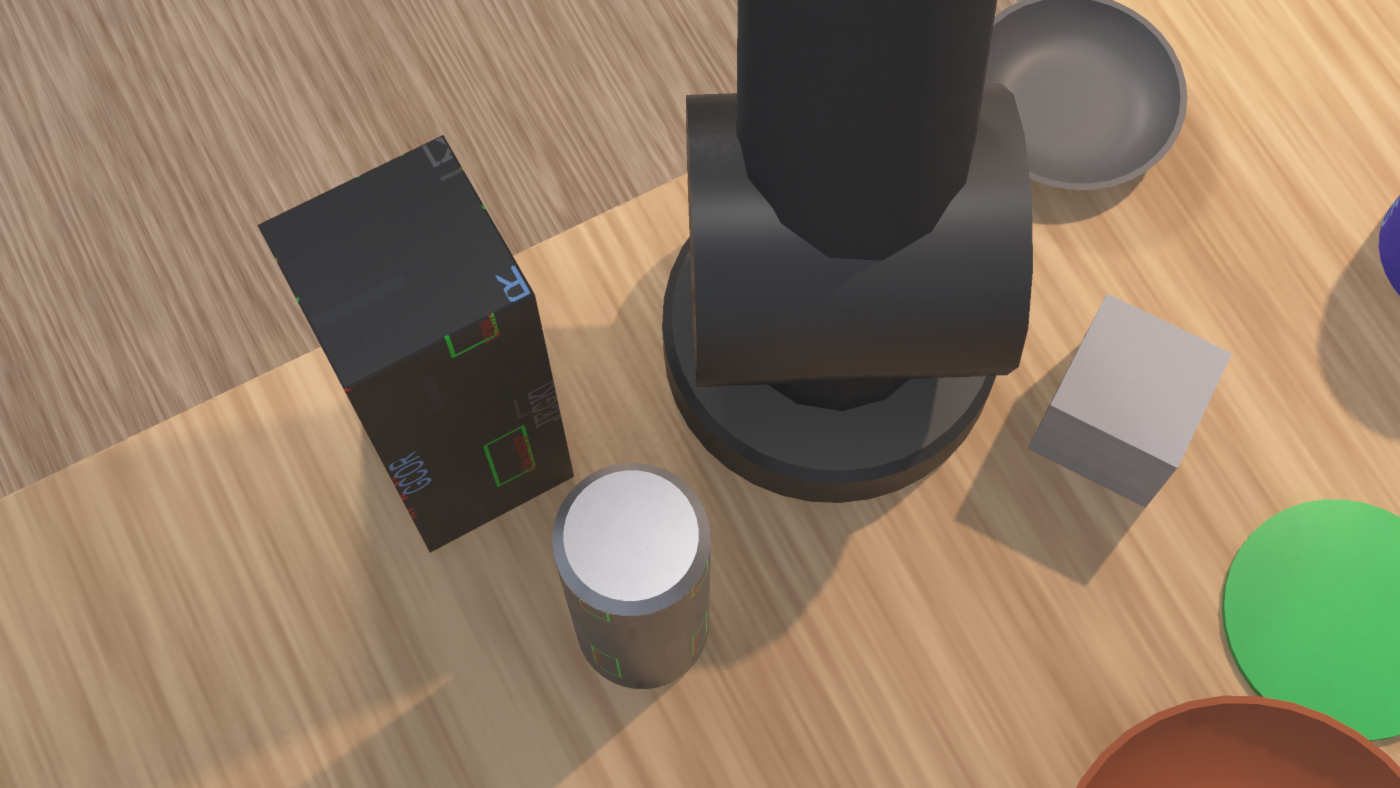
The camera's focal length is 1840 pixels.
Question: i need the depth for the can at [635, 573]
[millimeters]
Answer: 606 millimetres

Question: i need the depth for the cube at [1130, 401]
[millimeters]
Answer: 712 millimetres

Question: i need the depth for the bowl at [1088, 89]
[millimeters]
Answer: 815 millimetres

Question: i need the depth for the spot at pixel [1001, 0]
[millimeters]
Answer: 1628 millimetres

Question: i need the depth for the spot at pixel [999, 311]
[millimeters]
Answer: 632 millimetres

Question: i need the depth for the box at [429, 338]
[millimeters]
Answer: 572 millimetres

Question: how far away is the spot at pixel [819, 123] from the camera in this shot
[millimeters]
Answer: 574 millimetres

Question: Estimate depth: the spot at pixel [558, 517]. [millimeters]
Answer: 615 millimetres

